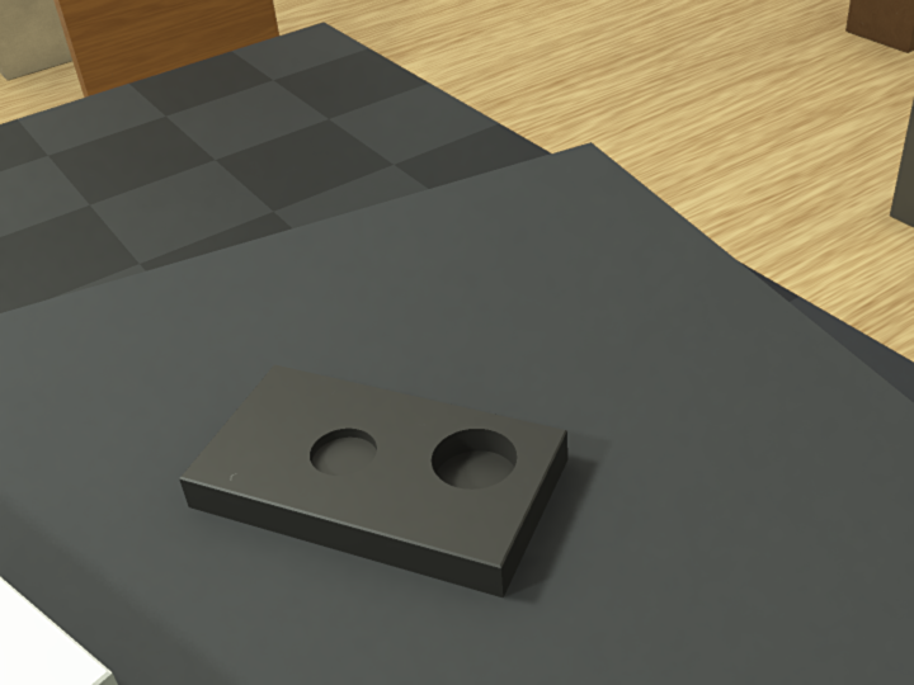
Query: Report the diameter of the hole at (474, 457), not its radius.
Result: Approx. 2.4cm.
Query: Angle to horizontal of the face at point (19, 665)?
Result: Approx. 0 degrees.
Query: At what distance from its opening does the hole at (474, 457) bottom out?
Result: Approx. 0.9cm.
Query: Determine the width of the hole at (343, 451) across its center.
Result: Approx. 1.9cm.
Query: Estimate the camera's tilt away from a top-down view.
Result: Approx. 52 degrees.
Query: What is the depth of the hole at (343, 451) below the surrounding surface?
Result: Approx. 0.4cm.
